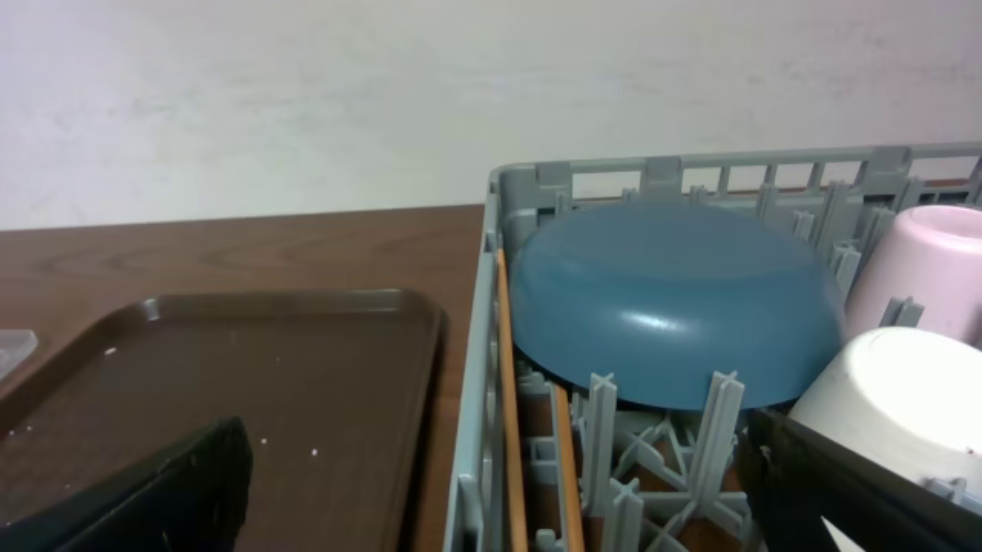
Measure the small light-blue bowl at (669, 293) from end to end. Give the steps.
Physical size ≈ 17.0 cm
Edge pixels: (511, 296), (843, 318)
Apparent size = √((843 − 511)² + (318 − 296)²) = 333 px
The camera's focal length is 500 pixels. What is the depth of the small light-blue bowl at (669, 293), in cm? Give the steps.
Depth = focal length × physical size / apparent size = 500 × 17.0 / 333 = 25.5 cm
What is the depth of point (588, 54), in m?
0.53
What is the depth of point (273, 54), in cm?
53.9
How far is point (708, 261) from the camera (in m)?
0.26
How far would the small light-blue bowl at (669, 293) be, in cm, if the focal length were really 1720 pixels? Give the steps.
Depth = focal length × physical size / apparent size = 1720 × 17.0 / 333 = 87.8 cm
